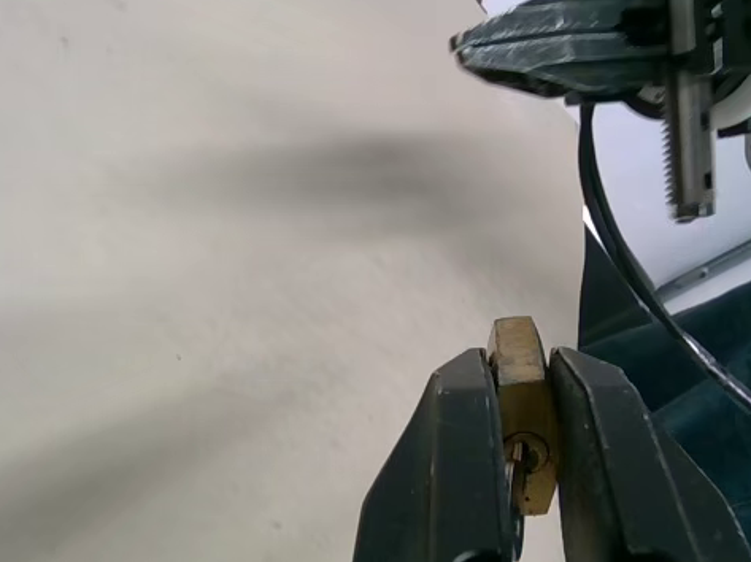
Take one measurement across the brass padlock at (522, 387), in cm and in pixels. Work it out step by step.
True size ≈ 3.4 cm
Edges: (511, 318), (543, 514)
Apparent size = sqrt((543 - 511)^2 + (514 - 318)^2) = 199 px
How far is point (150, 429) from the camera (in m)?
0.167
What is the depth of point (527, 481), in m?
0.093
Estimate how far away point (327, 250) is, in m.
0.253
